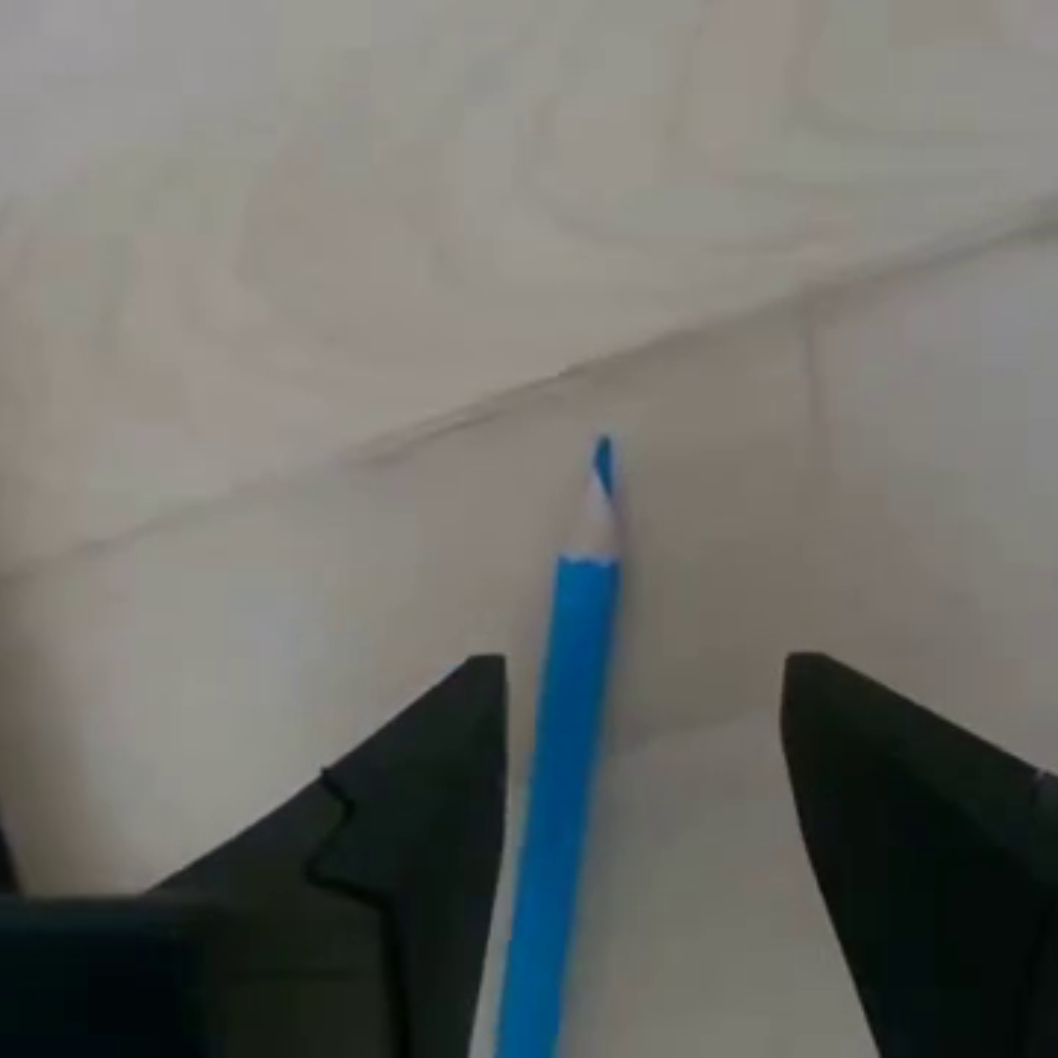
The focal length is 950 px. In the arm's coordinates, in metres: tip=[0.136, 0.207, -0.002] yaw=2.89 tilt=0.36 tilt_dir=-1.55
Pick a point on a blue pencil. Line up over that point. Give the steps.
Blue pencil: pixel (574, 768)
Where the gripper would land: (655, 684)
Offset right in the picture ≈ -0.011 m
Offset up in the picture ≈ -0.011 m
Picture right, in the arm's axes = (cos(yaw), sin(yaw)) = (cos(2.89), sin(2.89)) = (-0.969, 0.249)
Picture up, in the arm's axes = (-sin(yaw), cos(yaw)) = (-0.249, -0.969)
Move = offset right · picture right + offset up · picture up = -0.011 · (-0.969, 0.249) + (-0.011) · (-0.249, -0.969) = (0.013, 0.008) m
Target = tip + move = (0.136, 0.207) + (0.013, 0.008) = (0.149, 0.215) m
Length of the move = √(0.013² + 0.008²) = 0.015 m
Lined up before moving (within 0.02 m)? 0.015 < 0.02, so yes
